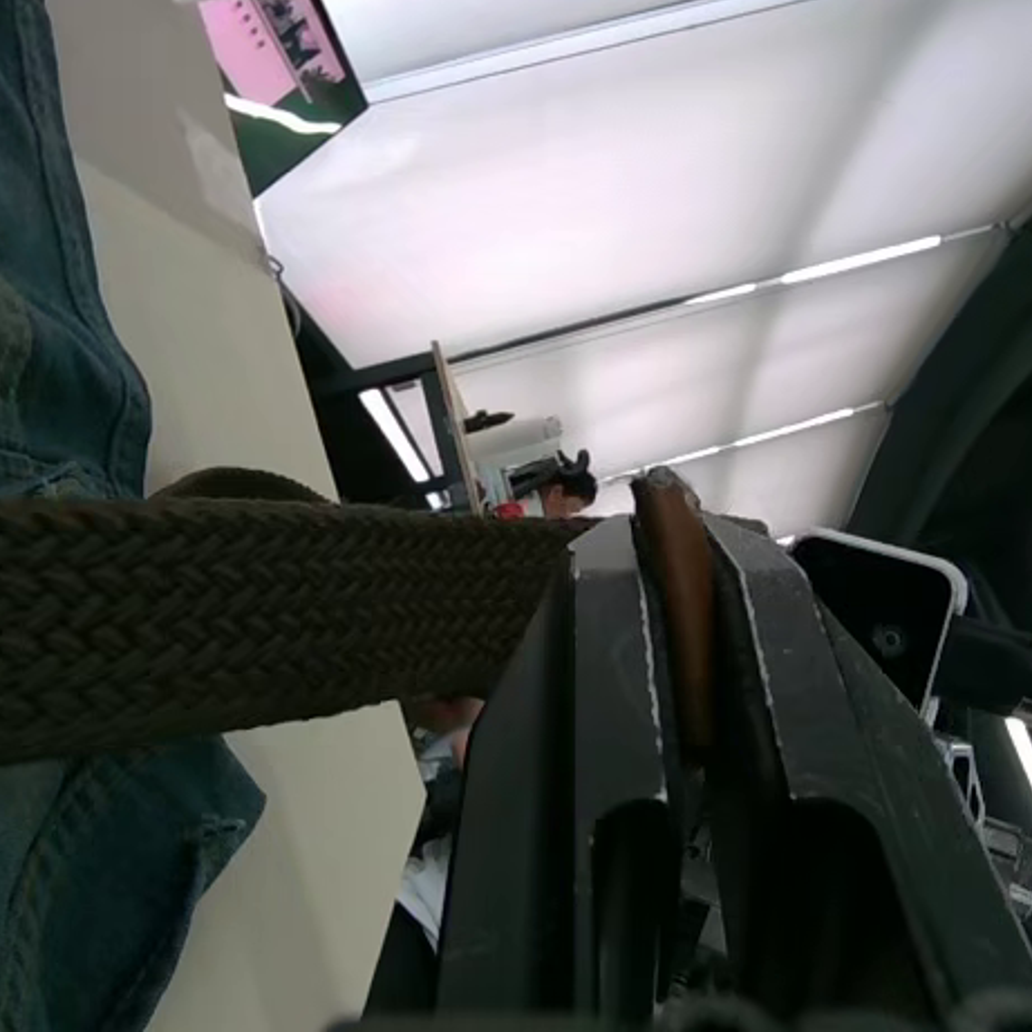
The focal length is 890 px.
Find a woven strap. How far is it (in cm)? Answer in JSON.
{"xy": [45, 627], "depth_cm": 9.7}
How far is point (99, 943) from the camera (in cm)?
23.1
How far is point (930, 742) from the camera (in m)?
0.07
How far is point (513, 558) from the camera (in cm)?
14.0
